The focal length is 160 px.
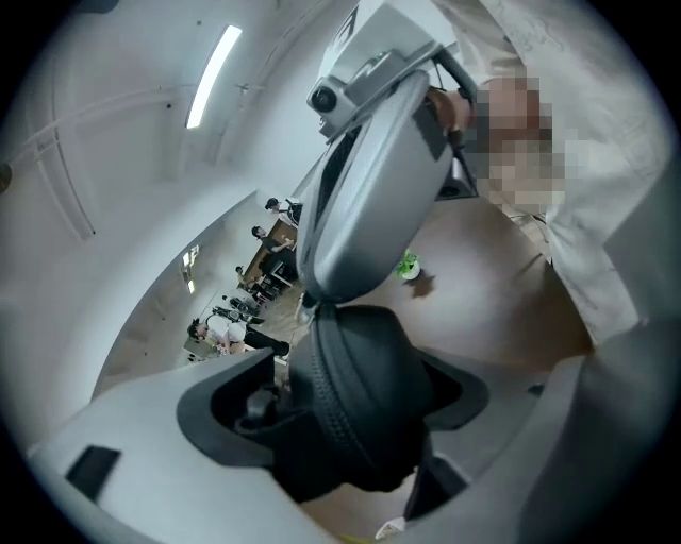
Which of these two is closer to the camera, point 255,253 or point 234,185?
point 234,185

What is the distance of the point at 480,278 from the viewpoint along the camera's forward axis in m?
0.291

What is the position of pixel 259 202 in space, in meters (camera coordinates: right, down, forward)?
(-1.753, -1.526, 3.166)

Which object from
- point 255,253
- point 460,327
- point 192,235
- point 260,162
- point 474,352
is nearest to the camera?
point 474,352

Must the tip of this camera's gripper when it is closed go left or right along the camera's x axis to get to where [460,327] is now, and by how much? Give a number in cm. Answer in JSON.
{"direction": "right", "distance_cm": 24.2}

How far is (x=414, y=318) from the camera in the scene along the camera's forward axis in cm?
37.9

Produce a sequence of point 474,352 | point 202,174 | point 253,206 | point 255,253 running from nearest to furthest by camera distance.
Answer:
point 474,352
point 202,174
point 253,206
point 255,253

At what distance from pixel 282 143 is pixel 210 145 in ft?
4.490

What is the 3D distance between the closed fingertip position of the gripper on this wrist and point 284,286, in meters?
5.471

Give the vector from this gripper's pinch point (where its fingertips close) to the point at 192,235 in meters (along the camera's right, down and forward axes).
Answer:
(-2.097, -0.571, 1.680)

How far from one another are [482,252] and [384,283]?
31.5 centimetres

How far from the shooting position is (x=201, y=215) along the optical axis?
1969mm

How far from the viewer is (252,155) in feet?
8.221

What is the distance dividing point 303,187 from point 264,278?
3493 mm

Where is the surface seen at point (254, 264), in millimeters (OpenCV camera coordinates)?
(-2820, -254, 5037)

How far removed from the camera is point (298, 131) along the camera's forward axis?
2172mm

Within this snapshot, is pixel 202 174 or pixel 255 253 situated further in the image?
pixel 255 253

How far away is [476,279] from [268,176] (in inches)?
143.27

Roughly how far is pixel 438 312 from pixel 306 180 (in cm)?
329.9

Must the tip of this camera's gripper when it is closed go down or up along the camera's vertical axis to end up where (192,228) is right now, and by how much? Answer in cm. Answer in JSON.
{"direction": "up", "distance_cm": 67.3}

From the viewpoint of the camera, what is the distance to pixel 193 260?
349.2 centimetres

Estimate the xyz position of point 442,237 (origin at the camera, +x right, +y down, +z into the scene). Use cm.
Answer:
(32.8, -10.9, 45.4)

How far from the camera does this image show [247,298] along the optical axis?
5.318 metres

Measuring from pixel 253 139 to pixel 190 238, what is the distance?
2.114 m

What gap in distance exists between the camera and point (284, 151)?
2.451 meters

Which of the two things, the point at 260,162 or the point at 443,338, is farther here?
the point at 260,162

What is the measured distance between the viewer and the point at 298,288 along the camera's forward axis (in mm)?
4013
